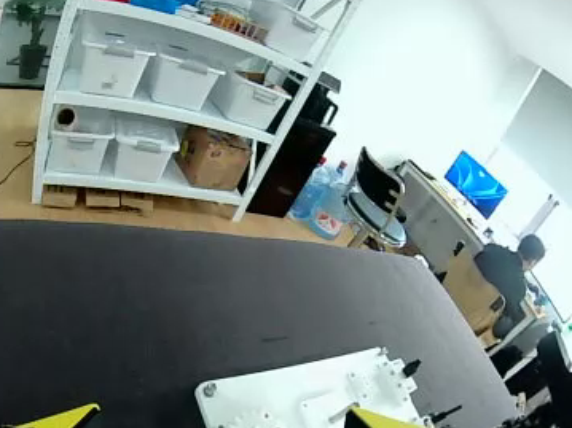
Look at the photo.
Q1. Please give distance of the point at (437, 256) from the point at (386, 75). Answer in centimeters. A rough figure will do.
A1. Approx. 153cm.

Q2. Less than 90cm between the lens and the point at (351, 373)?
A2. Yes.

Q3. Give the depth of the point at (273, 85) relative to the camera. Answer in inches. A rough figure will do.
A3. Approx. 62in.

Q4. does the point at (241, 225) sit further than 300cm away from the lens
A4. No.

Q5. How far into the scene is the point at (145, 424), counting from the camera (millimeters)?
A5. Approx. 210mm.

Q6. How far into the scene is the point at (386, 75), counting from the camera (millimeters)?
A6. Approx. 2306mm.

